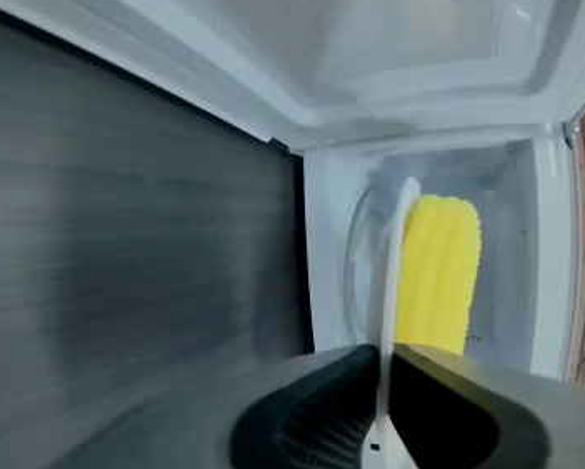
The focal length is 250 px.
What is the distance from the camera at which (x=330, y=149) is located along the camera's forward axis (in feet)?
0.72

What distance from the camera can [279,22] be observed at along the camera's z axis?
9.4cm

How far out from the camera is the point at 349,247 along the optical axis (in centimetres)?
24.8

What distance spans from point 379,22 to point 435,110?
3.20 inches

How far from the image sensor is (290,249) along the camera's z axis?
0.829 feet

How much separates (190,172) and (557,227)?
0.27m

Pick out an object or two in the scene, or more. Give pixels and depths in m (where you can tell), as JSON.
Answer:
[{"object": "plate", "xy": [395, 272]}, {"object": "corn", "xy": [437, 279], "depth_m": 0.116}]

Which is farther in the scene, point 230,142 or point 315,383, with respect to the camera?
point 230,142

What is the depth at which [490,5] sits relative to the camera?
0.06 meters

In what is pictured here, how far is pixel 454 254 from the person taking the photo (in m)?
0.12

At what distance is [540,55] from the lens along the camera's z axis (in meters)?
0.06

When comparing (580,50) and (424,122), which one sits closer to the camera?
(580,50)

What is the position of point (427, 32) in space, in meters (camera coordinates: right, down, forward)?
(0.053, -0.092, 0.082)

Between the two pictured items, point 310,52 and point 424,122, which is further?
point 424,122

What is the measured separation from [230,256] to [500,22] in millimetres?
215

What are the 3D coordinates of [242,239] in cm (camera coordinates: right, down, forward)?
(-4.0, 0.4, 20.8)

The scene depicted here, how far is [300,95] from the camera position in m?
0.15

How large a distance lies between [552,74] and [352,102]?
121 mm
